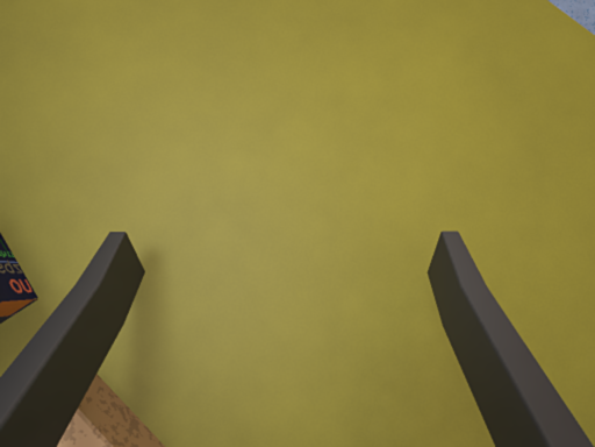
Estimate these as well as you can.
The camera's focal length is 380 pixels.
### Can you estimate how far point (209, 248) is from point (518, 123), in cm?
13.7 cm

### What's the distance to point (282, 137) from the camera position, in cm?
15.4 cm

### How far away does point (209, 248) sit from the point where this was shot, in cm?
14.7 cm

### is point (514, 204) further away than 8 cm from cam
yes

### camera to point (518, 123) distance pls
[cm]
15.7 cm

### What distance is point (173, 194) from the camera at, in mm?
150 mm

